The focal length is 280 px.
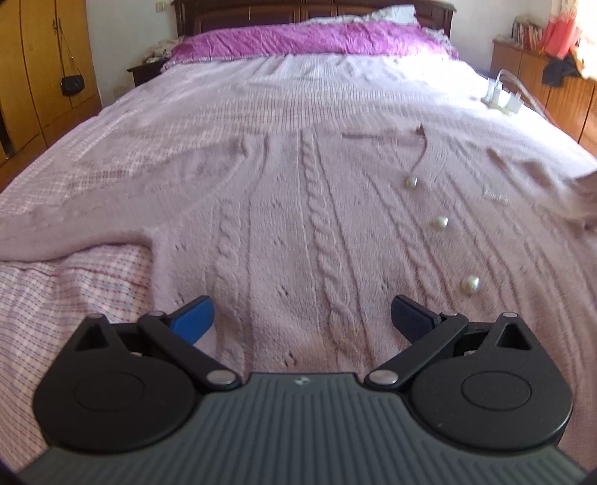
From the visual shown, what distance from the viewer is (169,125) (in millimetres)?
438

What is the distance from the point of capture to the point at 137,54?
168.4cm

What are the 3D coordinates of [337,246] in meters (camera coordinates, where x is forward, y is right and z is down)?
(0.215, 0.027, 0.012)

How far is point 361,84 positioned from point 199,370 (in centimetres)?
76.3

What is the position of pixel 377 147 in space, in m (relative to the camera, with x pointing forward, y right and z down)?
(0.346, 0.097, -0.110)

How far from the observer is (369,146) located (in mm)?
344

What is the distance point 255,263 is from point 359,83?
668 mm

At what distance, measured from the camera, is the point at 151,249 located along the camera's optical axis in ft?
0.690

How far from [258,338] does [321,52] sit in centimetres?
147.8

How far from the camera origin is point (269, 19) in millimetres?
1547

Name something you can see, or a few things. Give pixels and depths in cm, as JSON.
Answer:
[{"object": "bed", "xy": [75, 291], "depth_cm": 16.7}, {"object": "cardigan", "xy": [299, 224], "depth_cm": 23.6}]

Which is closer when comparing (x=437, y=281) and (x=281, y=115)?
(x=437, y=281)

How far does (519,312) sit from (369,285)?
12.4 centimetres

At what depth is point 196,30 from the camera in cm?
156.1

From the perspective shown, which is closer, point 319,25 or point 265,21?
point 319,25

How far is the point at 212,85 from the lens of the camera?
2.370 ft

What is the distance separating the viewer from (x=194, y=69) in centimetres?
101.4

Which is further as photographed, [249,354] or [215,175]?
[215,175]
